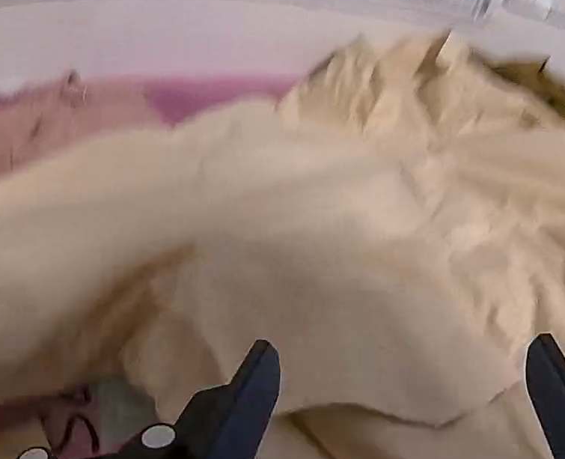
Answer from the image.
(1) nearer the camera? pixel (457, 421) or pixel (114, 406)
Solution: Pixel (457, 421).
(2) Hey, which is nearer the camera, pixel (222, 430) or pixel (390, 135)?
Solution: Pixel (222, 430).
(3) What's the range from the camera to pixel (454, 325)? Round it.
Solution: 26 centimeters.
